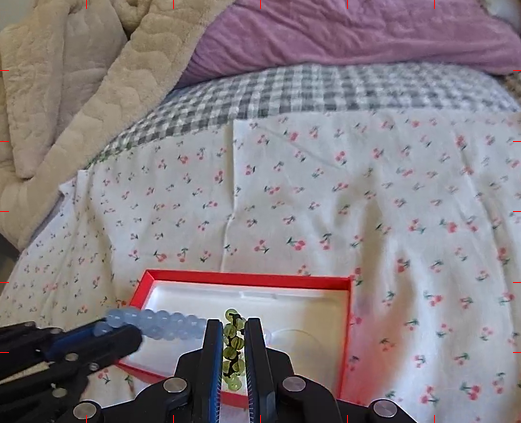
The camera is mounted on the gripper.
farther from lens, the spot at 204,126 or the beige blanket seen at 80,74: beige blanket seen at 80,74
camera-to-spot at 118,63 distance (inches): 23
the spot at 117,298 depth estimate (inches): 11
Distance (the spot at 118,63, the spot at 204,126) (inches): 14
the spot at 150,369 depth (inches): 7
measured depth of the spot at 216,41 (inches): 21
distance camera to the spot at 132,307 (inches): 6
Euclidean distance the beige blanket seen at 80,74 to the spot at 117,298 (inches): 27
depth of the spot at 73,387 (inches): 4
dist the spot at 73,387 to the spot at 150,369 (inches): 4
